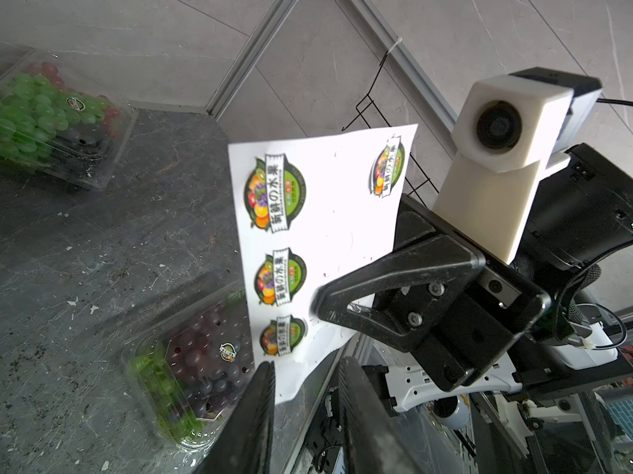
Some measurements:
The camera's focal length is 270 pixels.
Quick one: depth of the spot at pixel 410,20, in millimeters? Roughly is fine. Digits only. 584
How far is the spot at pixel 1,401 from me, looking through this camera, in millimeters? Roughly is fine. Digits only. 259
Compute the depth of the spot at pixel 269,187 in camera coordinates. Measure in millimeters. Roughly is fine. Digits only. 78
Figure out whether the spot at pixel 391,84 or the spot at pixel 391,223 is nearer the camera. spot at pixel 391,223
Could you estimate how far the spot at pixel 45,353 is from the camera, in millimeters? Roughly is fine. Digits only. 296
Please tell me the depth of the spot at pixel 327,321 as seen from the camera. Measure in millimeters. Roughly is fine. Digits only. 119
How far is it from the spot at pixel 410,20 over to the spot at pixel 327,321, in millimeters? Roughly is fine. Digits only. 707
